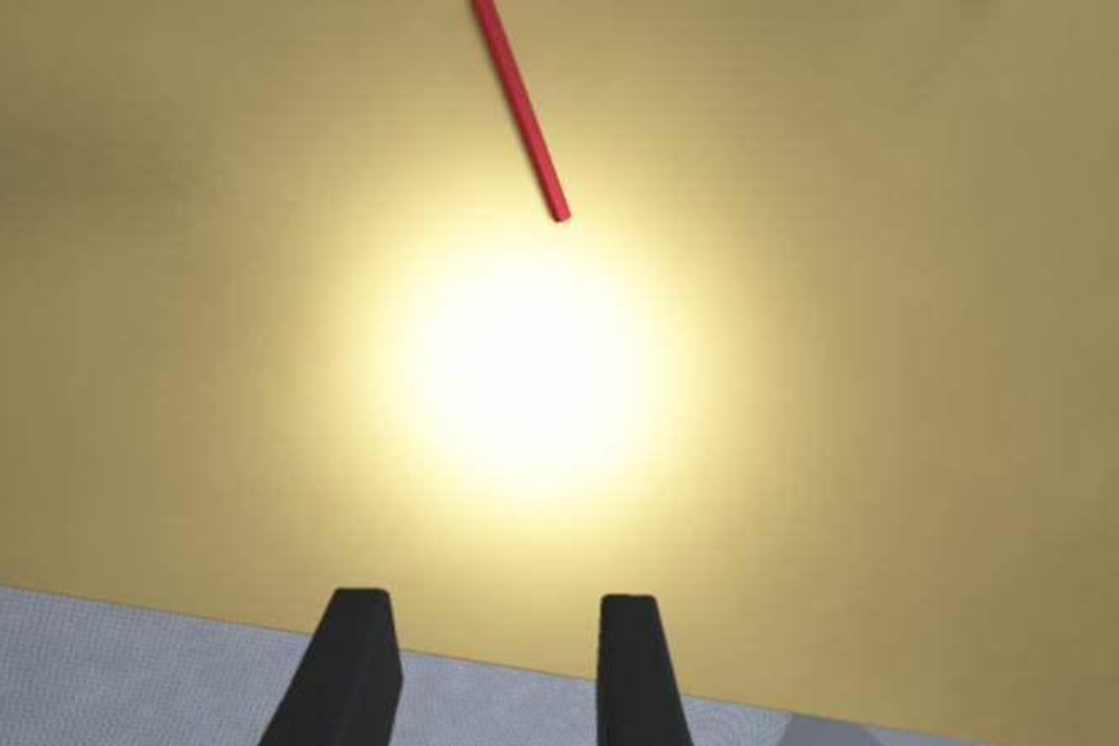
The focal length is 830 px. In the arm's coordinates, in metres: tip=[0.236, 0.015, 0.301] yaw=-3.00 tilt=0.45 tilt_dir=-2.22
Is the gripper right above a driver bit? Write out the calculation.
Driver bit: at (521, 108)
Spot straight below the gripper: (361, 344)
Error right in the image ≈ 0.059 m
Error up in the image ≈ 0.082 m
Image right, in the arm's axes = (cos(yaw), sin(yaw)) = (cos(-3.00), sin(-3.00)) = (-0.990, -0.141)
Image up, in the arm's axes = (-sin(yaw), cos(yaw)) = (0.141, -0.990)
Move = error right × image right + error up × image up = 0.059 × (-0.990, -0.141) + 0.082 × (0.141, -0.990) = (-0.047, -0.089) m
Target = tip + move = (0.236, 0.015) + (-0.047, -0.089) = (0.189, -0.074) m
Length of the move = √((-0.047)² + (-0.089)²) = 0.101 m
Lined up (within 0.02 m)? 0.101 ≥ 0.02, so no
